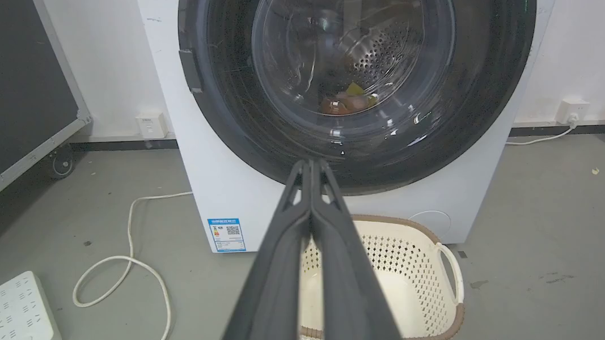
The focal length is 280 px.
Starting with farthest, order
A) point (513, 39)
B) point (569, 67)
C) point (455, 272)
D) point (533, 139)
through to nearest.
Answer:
point (533, 139) > point (569, 67) > point (455, 272) > point (513, 39)

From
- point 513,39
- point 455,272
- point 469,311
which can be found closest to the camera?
point 513,39

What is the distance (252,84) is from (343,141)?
186 millimetres

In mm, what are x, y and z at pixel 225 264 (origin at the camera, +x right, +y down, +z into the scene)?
(-184, 229, 694)

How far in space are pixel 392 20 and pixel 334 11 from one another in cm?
9.2

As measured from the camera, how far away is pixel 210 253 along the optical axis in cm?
72.5

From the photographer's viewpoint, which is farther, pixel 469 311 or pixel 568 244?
pixel 568 244

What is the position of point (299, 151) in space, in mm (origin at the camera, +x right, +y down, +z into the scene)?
(-6, -33, 485)

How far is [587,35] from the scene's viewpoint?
857mm

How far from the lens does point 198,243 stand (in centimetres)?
75.6

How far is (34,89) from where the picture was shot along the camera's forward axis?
853mm

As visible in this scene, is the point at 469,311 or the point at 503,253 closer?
the point at 469,311

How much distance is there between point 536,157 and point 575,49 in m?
0.42

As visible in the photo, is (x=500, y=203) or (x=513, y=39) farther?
(x=500, y=203)

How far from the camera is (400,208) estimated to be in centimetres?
59.5

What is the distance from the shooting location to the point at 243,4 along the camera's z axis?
0.38 m

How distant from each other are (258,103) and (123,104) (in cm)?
88.5

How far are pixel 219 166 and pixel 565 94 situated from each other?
1313 millimetres

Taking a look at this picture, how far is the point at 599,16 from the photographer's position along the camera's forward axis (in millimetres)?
815

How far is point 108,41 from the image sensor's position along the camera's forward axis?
930 millimetres

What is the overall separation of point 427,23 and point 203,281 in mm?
692

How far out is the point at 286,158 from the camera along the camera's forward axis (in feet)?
1.59

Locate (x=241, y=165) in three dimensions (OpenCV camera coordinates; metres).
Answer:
(-0.115, -0.009, 0.535)
